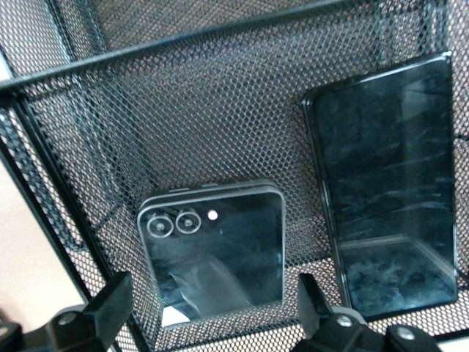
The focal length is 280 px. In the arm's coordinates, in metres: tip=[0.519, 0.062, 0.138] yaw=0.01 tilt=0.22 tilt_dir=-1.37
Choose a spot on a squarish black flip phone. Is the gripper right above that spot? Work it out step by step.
Squarish black flip phone: pixel (212, 253)
Where the gripper would land: (217, 276)
Offset right in the image ≈ -0.002 m
Offset up in the image ≈ 0.017 m
Image right, in the arm's axes = (cos(yaw), sin(yaw)) = (cos(0.01), sin(0.01)) = (1.000, 0.010)
Image up, in the arm's axes = (-sin(yaw), cos(yaw)) = (-0.010, 1.000)
Move = offset right × image right + offset up × image up = -0.002 × (1.000, 0.010) + 0.017 × (-0.010, 1.000) = (-0.002, 0.017) m
New position = tip + move = (0.519, 0.062) + (-0.002, 0.017) = (0.517, 0.079) m
Distance to move = √((-0.002)² + 0.017²) = 0.017 m
Lined up (within 0.02 m)? 0.017 < 0.02, so yes
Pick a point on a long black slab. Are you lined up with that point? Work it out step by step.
Long black slab: pixel (388, 183)
Where the gripper would land: (217, 276)
Offset right in the image ≈ 0.094 m
Offset up in the image ≈ 0.056 m
Image right, in the arm's axes = (cos(yaw), sin(yaw)) = (cos(0.01), sin(0.01)) = (1.000, 0.010)
Image up, in the arm's axes = (-sin(yaw), cos(yaw)) = (-0.010, 1.000)
Move = offset right × image right + offset up × image up = 0.094 × (1.000, 0.010) + 0.056 × (-0.010, 1.000) = (0.093, 0.057) m
New position = tip + move = (0.519, 0.062) + (0.093, 0.057) = (0.612, 0.119) m
Distance to move = √(0.093² + 0.057²) = 0.109 m
Lined up (within 0.02 m)? 0.109 ≥ 0.02, so no
